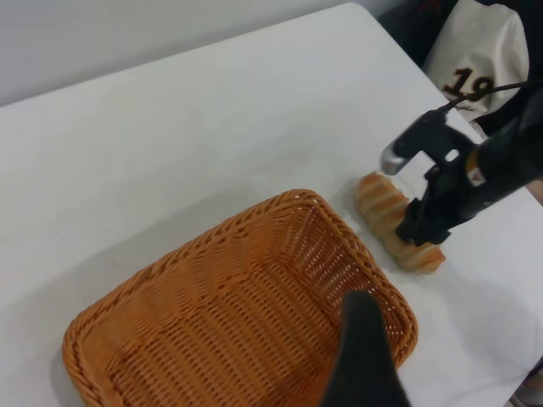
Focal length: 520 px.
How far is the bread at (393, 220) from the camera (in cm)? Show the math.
True size ≈ 13.5 cm
Edges: (365, 176), (428, 273)
Size in the image = √((428 - 365)² + (273 - 176)²) = 116 px
Depth = focal length · true size / size in the image = 520 · 13.5 / 116 = 60.5 cm
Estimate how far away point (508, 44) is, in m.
0.918
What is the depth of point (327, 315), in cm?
11.3
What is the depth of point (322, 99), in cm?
71.9
